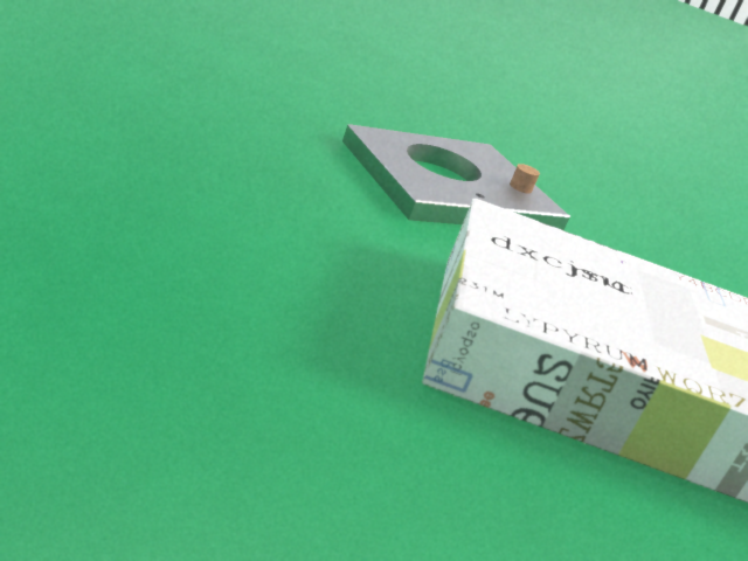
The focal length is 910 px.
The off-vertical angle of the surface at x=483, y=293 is 90°.
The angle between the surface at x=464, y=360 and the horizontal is 90°.
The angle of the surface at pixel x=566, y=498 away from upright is 90°.
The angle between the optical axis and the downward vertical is 62°.
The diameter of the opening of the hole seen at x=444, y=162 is 1.6 in.
